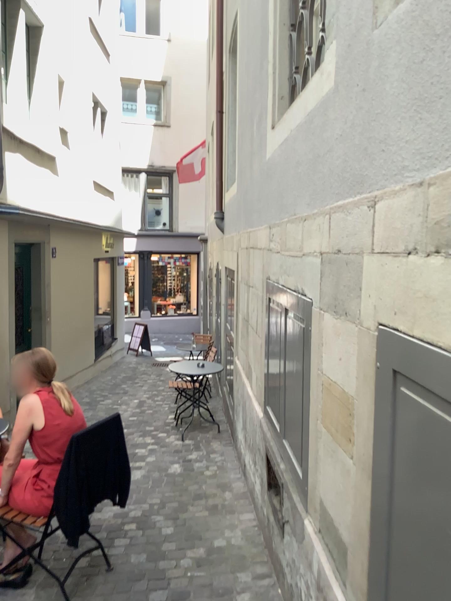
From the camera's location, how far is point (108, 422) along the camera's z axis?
2.61 meters

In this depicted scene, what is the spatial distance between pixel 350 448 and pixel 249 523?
1978mm

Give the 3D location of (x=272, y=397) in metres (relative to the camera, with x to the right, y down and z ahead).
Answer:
(0.26, 0.55, 2.80)

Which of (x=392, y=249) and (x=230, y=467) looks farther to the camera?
(x=230, y=467)

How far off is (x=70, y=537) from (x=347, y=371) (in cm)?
169

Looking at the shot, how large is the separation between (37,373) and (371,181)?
1967mm

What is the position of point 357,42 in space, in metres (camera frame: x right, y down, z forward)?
(0.38, -0.75, 1.45)

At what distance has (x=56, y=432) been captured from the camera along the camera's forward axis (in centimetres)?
248

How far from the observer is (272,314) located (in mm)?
2848

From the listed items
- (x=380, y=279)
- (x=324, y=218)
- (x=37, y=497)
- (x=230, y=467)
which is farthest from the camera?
(x=230, y=467)

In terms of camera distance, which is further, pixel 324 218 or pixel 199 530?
pixel 199 530

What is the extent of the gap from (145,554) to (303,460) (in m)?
1.39

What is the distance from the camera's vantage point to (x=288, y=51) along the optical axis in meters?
2.80

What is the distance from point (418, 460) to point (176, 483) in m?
3.20

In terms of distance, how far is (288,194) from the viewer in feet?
7.99

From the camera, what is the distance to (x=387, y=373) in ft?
3.95

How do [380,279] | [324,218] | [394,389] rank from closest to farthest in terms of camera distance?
[394,389] < [380,279] < [324,218]

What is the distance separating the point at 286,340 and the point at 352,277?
1.00m

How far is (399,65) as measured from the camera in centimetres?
116

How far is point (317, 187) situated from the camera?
1896 mm

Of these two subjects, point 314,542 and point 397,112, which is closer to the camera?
point 397,112

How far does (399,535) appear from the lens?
1.15m

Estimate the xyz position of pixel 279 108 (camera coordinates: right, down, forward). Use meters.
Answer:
(0.30, -1.08, 2.83)
